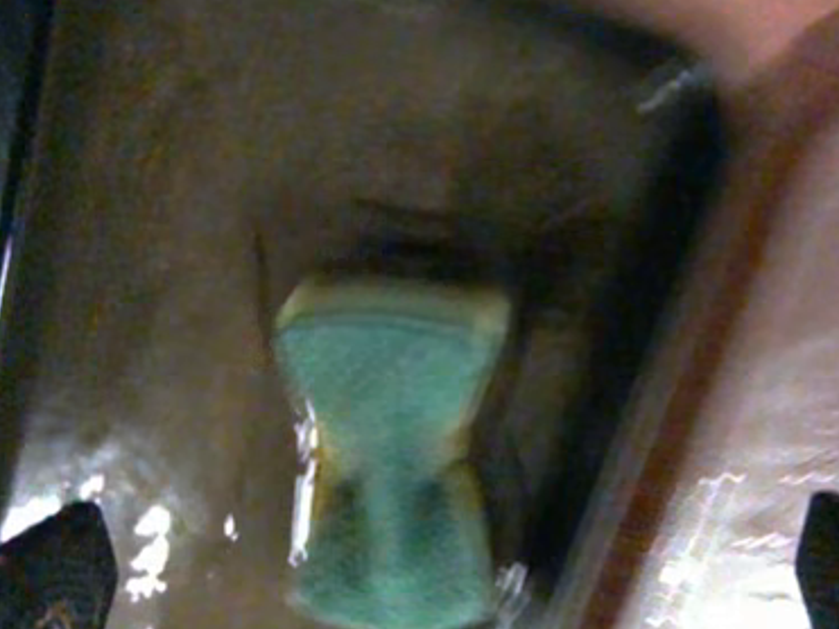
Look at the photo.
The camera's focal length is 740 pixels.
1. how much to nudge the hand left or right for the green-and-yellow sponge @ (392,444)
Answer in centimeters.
Left by 1.7 cm
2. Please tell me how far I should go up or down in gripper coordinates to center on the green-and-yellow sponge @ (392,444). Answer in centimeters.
Down by 5.0 cm
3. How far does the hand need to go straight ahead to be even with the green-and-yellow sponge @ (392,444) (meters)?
0.080 m
